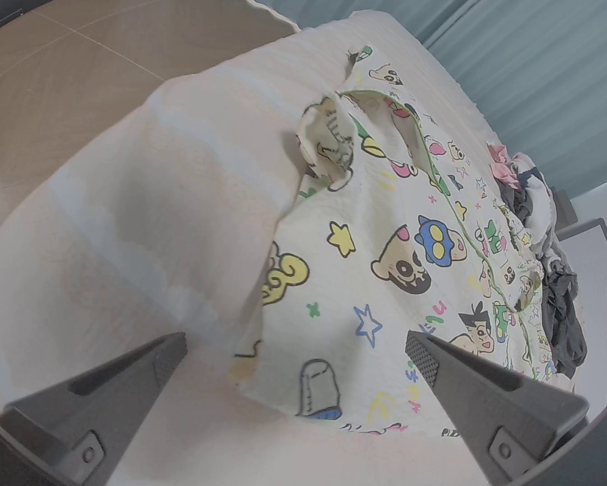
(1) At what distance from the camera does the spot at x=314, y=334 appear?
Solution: 10.5cm
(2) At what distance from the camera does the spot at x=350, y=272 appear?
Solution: 13.2cm
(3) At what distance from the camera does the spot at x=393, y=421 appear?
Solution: 11.2cm
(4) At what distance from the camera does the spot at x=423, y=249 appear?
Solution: 17.8cm
